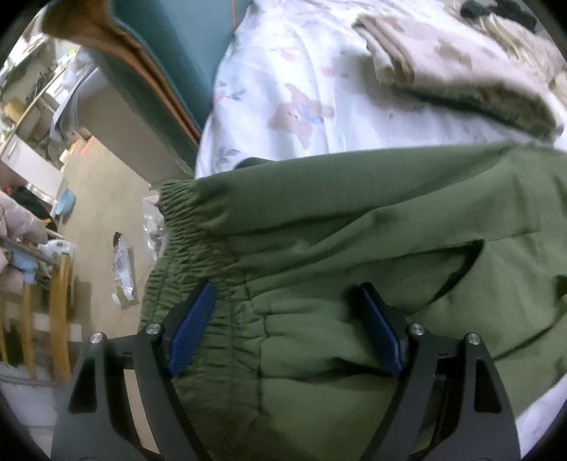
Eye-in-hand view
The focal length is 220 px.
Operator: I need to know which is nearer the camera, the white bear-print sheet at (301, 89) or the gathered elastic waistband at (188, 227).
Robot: gathered elastic waistband
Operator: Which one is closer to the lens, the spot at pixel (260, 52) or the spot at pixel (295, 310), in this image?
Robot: spot at pixel (295, 310)
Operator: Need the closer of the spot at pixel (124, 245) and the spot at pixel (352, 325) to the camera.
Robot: spot at pixel (352, 325)
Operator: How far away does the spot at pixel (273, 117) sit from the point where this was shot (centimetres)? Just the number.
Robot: 15.7
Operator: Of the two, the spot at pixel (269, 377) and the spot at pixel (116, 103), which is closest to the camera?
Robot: spot at pixel (269, 377)
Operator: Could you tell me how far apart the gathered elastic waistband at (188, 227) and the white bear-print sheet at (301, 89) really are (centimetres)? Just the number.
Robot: 15.1
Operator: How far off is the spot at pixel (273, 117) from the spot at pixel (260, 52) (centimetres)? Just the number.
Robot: 11.3
